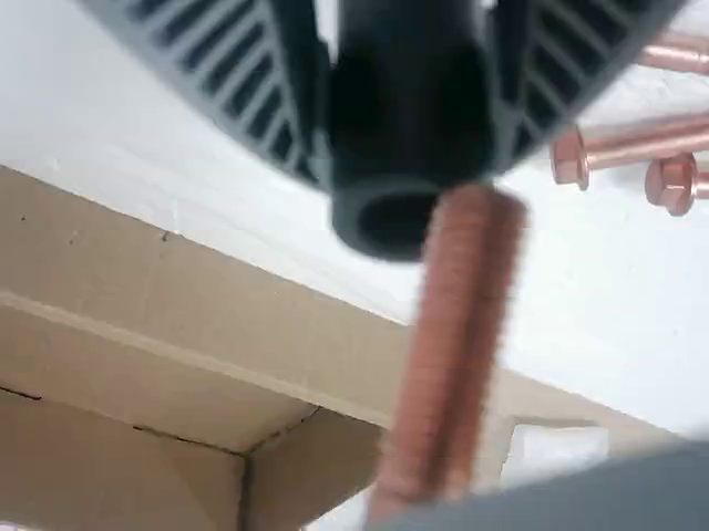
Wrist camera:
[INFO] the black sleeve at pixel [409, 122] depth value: 10.3 centimeters
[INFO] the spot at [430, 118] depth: 10.3 centimeters
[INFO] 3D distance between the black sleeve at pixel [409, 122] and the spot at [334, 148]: 1.7 centimeters
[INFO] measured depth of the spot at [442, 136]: 10.4 centimeters
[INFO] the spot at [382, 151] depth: 10.4 centimeters
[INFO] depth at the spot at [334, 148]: 10.9 centimeters
